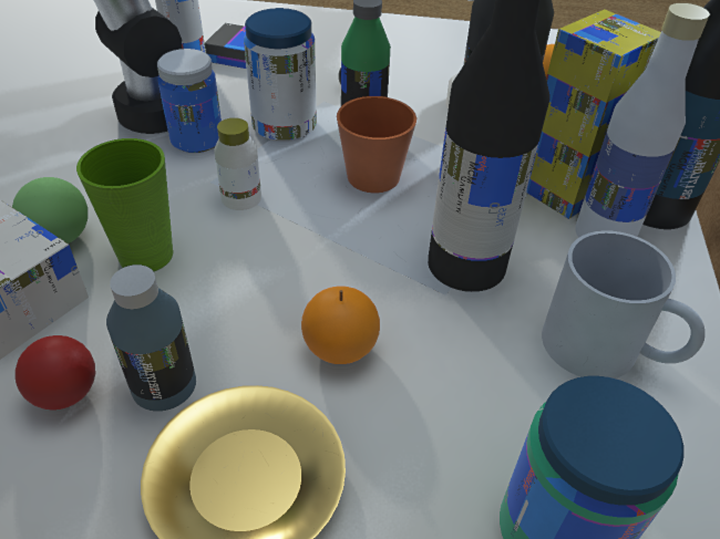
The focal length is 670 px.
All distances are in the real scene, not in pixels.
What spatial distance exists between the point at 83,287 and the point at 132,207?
92 millimetres

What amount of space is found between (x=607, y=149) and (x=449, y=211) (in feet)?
0.537

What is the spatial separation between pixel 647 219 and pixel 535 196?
0.115m

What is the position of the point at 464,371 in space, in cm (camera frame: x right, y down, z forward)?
(8.7, 8.5, 56.1)

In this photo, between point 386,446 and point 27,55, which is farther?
point 27,55

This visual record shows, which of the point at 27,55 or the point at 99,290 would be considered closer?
the point at 99,290

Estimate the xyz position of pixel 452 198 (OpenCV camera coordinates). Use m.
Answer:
(0.078, -0.059, 0.567)

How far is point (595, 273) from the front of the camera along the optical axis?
58.1cm

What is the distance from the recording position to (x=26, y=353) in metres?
0.496

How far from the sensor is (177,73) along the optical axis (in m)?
0.702

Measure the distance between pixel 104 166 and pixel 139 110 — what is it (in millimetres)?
198

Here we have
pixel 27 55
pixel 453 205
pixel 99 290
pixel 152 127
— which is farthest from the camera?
pixel 27 55

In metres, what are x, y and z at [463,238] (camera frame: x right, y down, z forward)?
(0.090, -0.027, 0.585)

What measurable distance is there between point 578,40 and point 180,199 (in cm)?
42.2

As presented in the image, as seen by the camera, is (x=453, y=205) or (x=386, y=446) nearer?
(x=386, y=446)

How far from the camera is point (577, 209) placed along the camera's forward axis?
0.707m

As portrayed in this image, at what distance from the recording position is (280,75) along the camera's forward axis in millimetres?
729

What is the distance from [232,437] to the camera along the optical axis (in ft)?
1.658

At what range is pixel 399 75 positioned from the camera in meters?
0.915

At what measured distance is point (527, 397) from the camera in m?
0.544

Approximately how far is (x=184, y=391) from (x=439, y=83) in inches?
22.29

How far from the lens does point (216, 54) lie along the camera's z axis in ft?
3.006

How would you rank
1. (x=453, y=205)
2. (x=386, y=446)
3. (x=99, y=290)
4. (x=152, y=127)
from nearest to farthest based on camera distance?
(x=386, y=446), (x=453, y=205), (x=99, y=290), (x=152, y=127)
